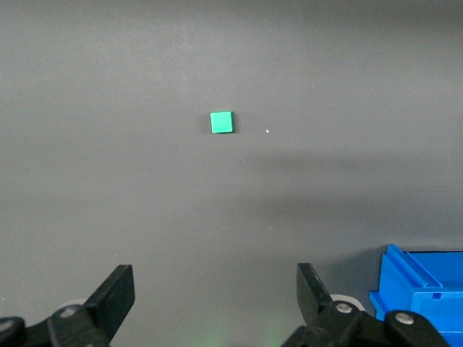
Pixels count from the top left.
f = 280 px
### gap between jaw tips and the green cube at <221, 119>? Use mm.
377

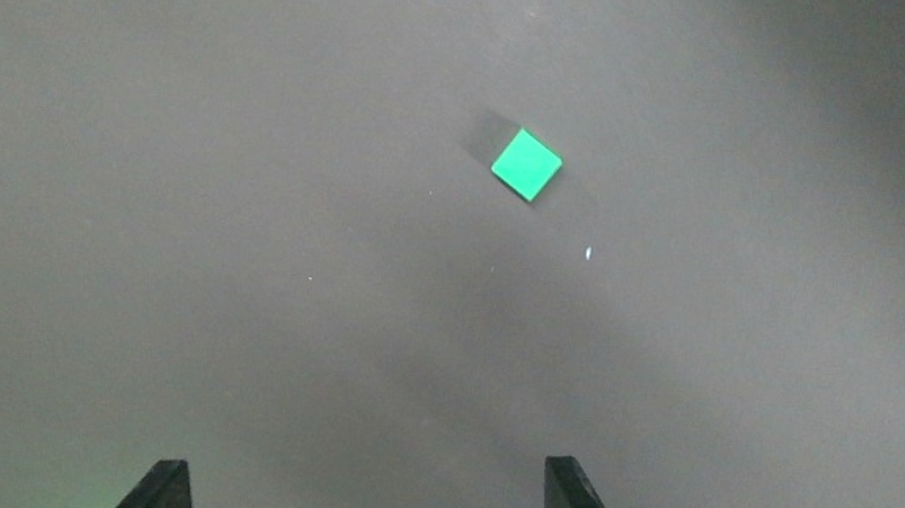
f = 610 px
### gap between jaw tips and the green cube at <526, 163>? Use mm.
323

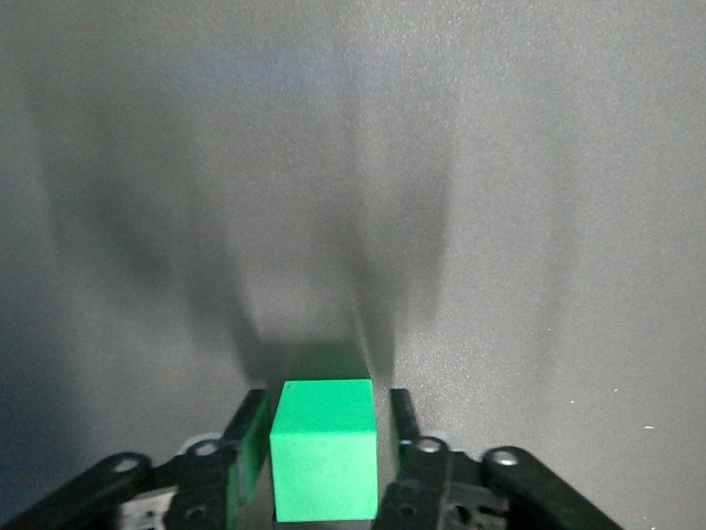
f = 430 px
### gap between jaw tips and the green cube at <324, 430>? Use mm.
30

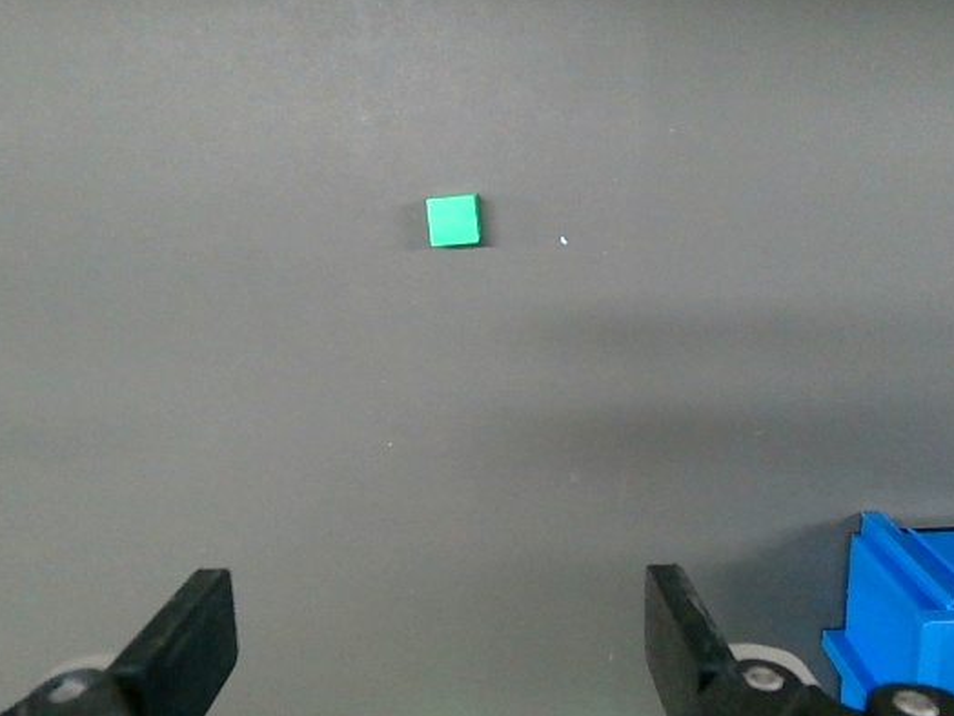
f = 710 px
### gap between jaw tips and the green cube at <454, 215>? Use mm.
398

